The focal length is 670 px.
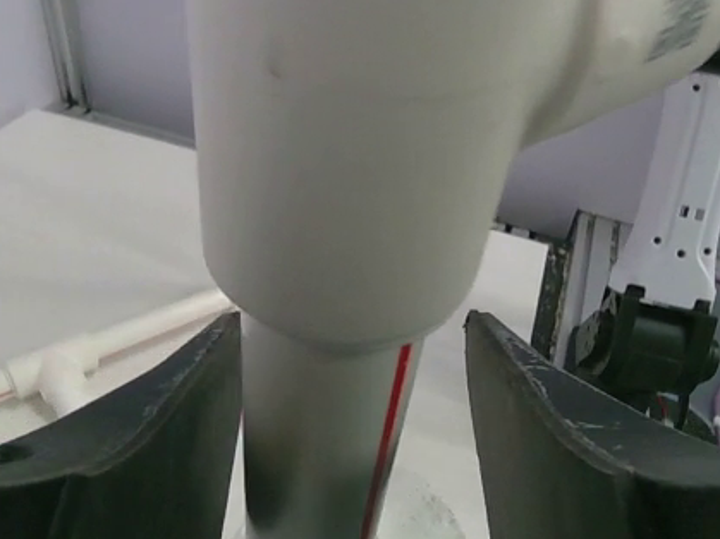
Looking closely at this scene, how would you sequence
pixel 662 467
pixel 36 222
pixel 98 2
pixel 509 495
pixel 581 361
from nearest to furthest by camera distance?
pixel 662 467 → pixel 509 495 → pixel 581 361 → pixel 36 222 → pixel 98 2

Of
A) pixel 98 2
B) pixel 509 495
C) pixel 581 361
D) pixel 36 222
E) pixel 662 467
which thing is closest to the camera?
pixel 662 467

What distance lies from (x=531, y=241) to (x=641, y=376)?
29.9 cm

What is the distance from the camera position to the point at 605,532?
0.217 ft

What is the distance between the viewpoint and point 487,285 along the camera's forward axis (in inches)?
27.58

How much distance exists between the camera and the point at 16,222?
708 millimetres

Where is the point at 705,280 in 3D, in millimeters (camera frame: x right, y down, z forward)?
(244, 8, 470)

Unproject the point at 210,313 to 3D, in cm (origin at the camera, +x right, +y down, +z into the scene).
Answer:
(-13.8, 4.0, 62.1)

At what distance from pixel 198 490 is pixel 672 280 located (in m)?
0.44

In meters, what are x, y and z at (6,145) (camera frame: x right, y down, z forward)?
(-0.434, -0.153, 0.816)

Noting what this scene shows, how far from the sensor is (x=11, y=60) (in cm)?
84.5

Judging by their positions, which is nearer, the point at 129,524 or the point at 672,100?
the point at 129,524

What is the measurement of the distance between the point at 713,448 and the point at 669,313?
17.37 inches

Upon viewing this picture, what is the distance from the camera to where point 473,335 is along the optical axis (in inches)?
5.51

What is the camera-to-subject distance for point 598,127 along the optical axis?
74.5 cm

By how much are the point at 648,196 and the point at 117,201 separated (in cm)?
55.2

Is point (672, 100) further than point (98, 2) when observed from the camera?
No

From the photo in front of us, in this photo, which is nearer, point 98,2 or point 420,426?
point 420,426

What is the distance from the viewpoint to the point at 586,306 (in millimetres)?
686

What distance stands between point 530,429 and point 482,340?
0.04 m

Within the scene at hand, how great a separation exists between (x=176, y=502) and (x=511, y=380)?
54mm

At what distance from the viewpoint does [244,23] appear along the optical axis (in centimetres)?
7.2

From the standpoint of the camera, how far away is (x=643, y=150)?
0.74 m
